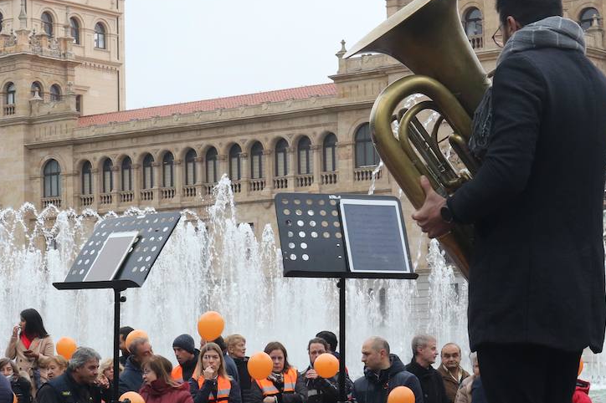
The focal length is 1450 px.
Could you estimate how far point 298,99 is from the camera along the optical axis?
4765 centimetres

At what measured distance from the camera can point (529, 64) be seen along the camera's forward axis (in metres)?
4.39

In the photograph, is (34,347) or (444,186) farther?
(34,347)

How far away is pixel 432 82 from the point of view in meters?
4.89

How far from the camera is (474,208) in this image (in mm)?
4319

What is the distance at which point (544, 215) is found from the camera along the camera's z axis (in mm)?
4387

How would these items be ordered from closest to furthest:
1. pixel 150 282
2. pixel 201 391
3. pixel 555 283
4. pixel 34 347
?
1. pixel 555 283
2. pixel 201 391
3. pixel 34 347
4. pixel 150 282

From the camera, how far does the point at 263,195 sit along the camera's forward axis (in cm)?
4821

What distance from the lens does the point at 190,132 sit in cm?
5062

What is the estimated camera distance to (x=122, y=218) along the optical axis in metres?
6.34

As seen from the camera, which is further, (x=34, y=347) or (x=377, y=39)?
(x=34, y=347)

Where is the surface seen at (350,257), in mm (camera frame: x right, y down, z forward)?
(179, 211, 5502)

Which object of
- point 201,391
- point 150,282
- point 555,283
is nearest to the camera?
point 555,283

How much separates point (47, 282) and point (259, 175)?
8.96 meters

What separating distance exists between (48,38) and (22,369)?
154ft

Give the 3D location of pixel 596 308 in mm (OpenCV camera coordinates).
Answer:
(897, 329, 4478)

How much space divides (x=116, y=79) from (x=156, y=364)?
6220cm

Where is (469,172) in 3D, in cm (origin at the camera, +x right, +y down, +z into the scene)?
(56, -10, 489)

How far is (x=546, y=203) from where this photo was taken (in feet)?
14.4

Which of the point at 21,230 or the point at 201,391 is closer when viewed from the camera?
the point at 201,391

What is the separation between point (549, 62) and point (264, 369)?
19.9 feet

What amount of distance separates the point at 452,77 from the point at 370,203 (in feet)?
3.08

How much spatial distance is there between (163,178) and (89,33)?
2133cm
